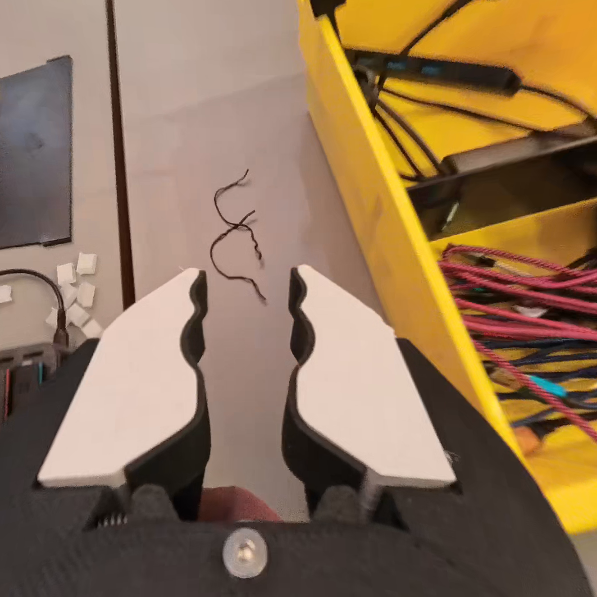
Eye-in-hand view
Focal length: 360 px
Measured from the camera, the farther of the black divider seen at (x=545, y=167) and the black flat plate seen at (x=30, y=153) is the black flat plate.
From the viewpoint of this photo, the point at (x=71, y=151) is 28.4 cm away.
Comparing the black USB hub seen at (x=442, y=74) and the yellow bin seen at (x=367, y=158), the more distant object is the black USB hub.
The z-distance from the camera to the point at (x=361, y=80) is 21.8 cm.
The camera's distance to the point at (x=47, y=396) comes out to 7.0 cm.
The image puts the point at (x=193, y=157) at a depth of 27.2 cm.
